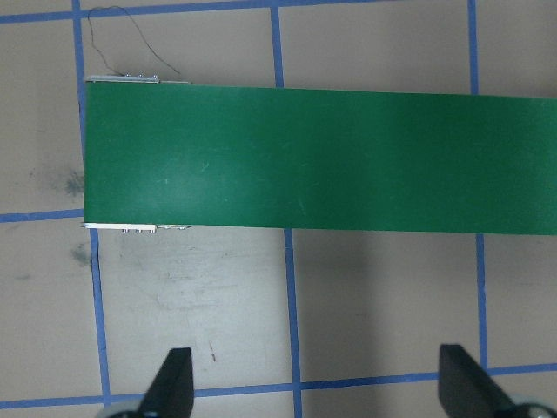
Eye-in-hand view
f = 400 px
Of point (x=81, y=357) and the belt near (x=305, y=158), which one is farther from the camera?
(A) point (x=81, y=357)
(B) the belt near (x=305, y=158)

A

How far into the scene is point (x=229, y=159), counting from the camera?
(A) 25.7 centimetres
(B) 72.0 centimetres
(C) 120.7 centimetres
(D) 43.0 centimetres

D

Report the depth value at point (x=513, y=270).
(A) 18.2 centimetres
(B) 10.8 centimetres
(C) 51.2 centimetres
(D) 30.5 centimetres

C

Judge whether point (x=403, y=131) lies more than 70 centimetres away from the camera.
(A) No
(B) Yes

A

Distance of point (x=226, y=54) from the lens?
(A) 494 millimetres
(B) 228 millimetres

A

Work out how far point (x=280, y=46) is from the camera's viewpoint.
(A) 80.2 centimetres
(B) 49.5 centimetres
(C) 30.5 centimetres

B

